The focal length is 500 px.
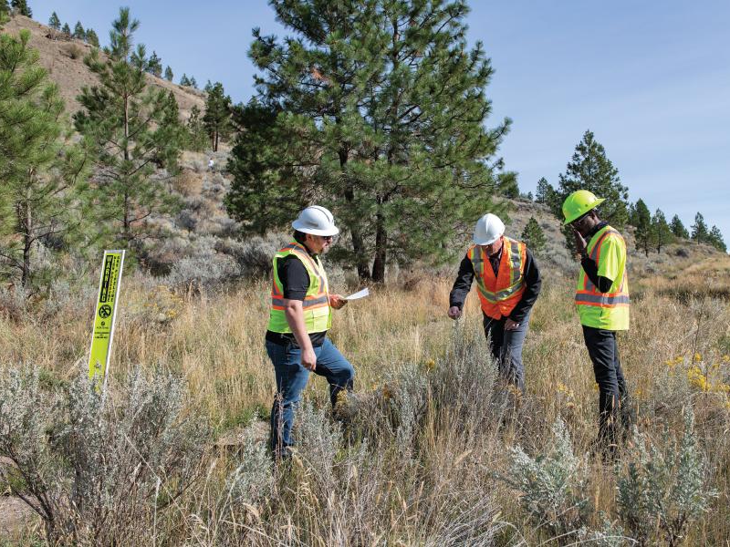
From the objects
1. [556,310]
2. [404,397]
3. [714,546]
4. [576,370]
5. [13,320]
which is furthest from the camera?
[556,310]

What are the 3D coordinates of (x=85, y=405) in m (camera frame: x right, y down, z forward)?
(-1.28, 0.61, 2.28)

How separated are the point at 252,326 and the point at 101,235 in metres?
4.11

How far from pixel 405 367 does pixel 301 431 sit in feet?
4.74

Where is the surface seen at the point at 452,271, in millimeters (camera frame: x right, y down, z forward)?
(2352, -63, 13358)

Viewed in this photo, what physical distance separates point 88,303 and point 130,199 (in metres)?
6.09

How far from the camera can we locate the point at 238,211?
12.9 m

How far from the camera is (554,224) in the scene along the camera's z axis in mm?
55232

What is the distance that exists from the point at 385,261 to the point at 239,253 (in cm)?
448

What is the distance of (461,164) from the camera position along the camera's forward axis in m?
10.5

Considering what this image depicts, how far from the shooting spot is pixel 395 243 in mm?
11138

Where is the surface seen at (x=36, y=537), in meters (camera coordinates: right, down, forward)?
(-1.51, 1.21, 2.28)

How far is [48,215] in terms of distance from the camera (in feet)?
24.3

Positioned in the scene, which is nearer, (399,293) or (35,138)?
(35,138)

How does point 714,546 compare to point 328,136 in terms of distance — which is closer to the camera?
point 714,546

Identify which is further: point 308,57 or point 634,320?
point 308,57

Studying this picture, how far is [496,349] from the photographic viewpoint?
4402 mm

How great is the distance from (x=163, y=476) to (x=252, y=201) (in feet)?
30.0

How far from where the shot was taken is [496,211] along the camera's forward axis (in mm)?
11246

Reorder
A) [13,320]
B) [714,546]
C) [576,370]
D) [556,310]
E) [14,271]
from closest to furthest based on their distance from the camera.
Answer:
[714,546]
[576,370]
[13,320]
[14,271]
[556,310]

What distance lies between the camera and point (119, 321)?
6.04m

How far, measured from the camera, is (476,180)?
1095cm

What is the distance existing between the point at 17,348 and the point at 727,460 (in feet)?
20.3
